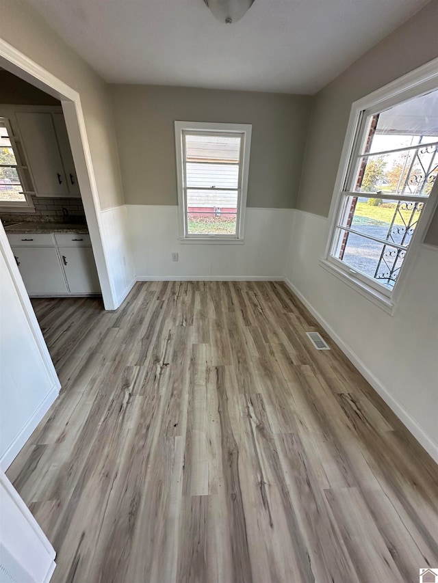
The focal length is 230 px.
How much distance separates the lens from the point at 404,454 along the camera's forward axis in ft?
4.37

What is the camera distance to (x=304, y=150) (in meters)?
3.02

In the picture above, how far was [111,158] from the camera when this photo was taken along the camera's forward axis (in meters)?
2.69

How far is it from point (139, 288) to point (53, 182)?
1.66 metres

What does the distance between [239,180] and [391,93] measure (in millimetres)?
1758

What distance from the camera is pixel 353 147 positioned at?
83.4 inches

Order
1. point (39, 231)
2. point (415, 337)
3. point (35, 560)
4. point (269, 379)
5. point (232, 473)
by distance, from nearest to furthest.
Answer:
point (35, 560)
point (232, 473)
point (415, 337)
point (269, 379)
point (39, 231)

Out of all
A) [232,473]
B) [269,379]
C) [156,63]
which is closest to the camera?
[232,473]

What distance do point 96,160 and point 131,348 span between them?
1.94m

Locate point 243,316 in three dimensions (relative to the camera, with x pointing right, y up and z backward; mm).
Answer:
(288, -292, -2693)

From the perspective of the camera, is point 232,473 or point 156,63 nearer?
point 232,473

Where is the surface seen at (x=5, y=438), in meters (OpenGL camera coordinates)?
(-1.13, -0.78, -1.20)

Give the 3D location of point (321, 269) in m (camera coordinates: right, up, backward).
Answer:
(1.18, 0.25, -2.62)

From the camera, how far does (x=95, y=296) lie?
3039 millimetres

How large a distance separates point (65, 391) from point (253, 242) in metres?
2.87

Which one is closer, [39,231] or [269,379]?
[269,379]

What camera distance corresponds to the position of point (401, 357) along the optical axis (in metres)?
1.54

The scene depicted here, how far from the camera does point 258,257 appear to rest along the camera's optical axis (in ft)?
11.8

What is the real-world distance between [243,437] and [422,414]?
1.10 meters

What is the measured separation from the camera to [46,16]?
1541 mm

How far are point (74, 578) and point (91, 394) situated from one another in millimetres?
926

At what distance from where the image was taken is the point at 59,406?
155 centimetres
